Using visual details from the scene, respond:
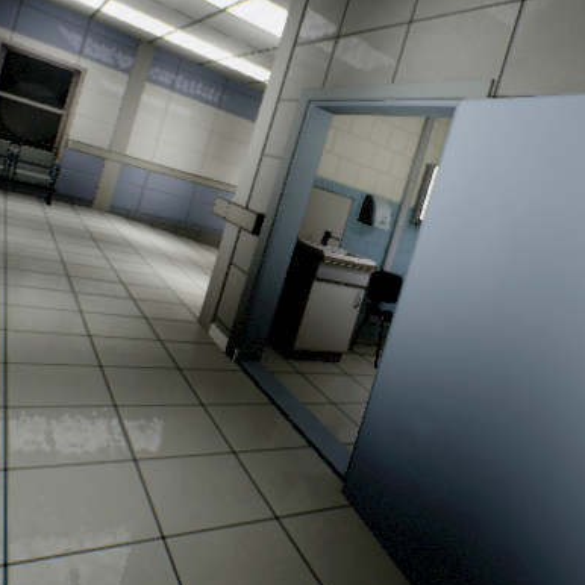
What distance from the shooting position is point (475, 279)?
1966 mm

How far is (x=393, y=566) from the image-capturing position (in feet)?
7.29

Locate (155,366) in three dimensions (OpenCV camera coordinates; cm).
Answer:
(-90, 46, 352)

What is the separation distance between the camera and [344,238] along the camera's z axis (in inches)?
192

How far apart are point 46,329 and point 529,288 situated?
10.4ft

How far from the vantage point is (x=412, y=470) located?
216cm

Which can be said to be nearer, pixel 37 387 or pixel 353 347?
pixel 37 387

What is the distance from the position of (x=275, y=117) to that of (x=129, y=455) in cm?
277

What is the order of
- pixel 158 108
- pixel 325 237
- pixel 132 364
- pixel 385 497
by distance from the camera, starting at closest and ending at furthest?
pixel 385 497 → pixel 132 364 → pixel 325 237 → pixel 158 108

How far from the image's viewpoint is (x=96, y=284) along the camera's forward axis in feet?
16.2

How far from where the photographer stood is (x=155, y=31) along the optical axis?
779 centimetres

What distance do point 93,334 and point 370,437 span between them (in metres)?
2.27

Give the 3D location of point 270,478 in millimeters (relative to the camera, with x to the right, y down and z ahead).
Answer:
(-87, 892, 2610)

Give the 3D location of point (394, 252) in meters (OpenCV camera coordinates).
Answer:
(1.13, -0.46, 5.19)

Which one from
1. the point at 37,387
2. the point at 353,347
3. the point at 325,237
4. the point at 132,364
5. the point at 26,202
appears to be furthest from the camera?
the point at 26,202

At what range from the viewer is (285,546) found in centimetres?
218

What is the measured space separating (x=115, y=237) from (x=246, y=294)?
13.9ft

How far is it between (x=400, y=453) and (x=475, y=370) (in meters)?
0.56

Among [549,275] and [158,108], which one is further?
[158,108]

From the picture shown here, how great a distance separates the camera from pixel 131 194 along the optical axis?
977 cm

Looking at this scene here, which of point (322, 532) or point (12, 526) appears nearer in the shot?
point (12, 526)

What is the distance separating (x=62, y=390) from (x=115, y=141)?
751 cm

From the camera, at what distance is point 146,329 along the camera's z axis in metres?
4.13
